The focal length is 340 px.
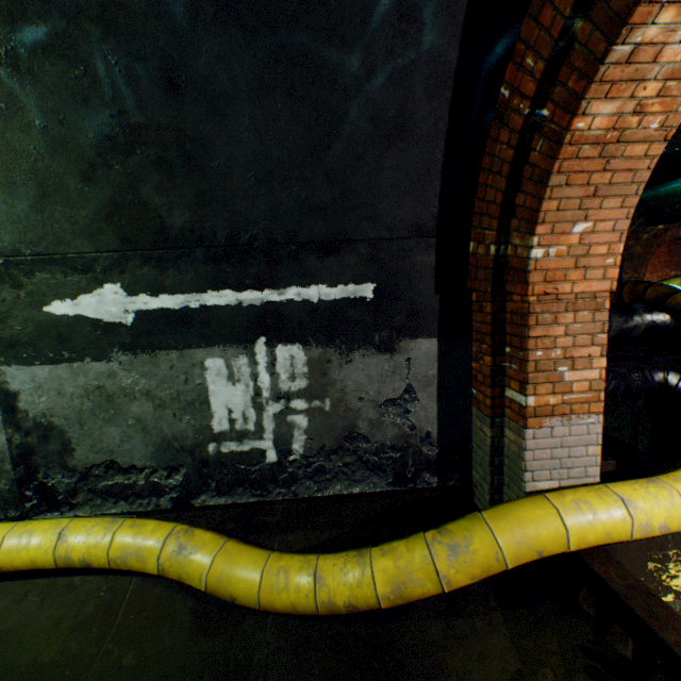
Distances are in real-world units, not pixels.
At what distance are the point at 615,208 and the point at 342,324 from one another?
2.25m

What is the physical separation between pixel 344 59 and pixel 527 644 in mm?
4326

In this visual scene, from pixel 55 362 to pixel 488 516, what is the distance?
3992 mm

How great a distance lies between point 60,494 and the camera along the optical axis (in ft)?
11.0

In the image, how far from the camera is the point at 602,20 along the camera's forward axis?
177cm

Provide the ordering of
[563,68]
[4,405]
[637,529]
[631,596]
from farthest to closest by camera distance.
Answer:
[4,405] > [637,529] > [631,596] > [563,68]

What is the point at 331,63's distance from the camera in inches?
89.4

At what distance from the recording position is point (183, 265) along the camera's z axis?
3031 millimetres

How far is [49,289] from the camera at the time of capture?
302cm

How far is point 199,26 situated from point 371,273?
6.70 feet

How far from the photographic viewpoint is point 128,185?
8.91 feet

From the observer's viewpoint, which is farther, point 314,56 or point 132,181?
point 132,181

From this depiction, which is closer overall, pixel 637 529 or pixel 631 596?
pixel 631 596

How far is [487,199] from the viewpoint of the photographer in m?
2.78

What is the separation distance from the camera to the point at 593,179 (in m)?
2.29

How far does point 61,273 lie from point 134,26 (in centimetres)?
202

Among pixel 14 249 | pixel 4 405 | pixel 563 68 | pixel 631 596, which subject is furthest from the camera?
pixel 4 405

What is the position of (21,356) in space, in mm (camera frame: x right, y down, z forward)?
(-2934, 152, 3135)

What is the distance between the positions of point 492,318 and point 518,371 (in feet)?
1.61

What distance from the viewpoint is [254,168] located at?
2709 millimetres

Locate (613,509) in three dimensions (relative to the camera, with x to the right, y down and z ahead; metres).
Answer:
(2.02, 1.25, 2.52)

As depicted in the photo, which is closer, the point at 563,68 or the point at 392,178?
the point at 563,68

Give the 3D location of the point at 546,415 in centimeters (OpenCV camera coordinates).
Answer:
(168, 61, 277)
